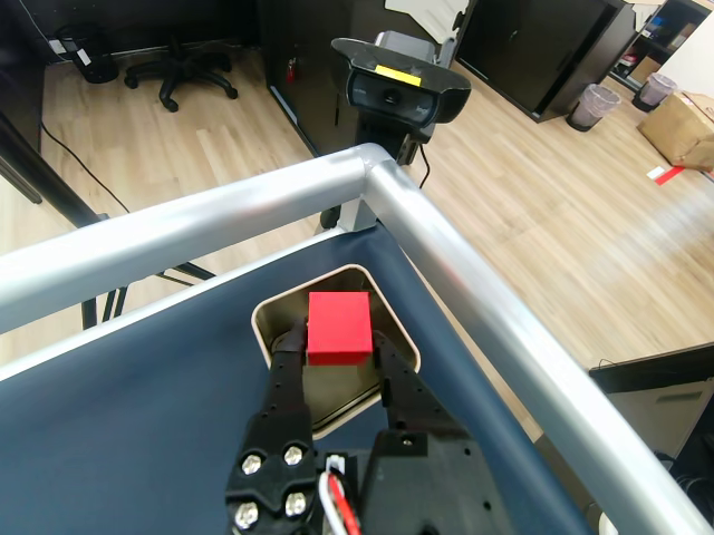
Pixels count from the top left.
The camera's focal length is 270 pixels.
Question: What depth does the camera see the surface at x=81, y=504 at?
[a] 177 millimetres
[b] 303 millimetres
Answer: a

Question: How far away from the viewer does the surface at x=67, y=206 sit?
[a] 420 millimetres
[b] 152 millimetres
[c] 253 millimetres
Answer: a

Question: If you measured straight from the surface at x=67, y=206 to the surface at x=81, y=504 with a ruler, what would you get?
[a] 436 millimetres
[b] 642 millimetres
[c] 1395 millimetres
[d] 947 millimetres
Answer: a

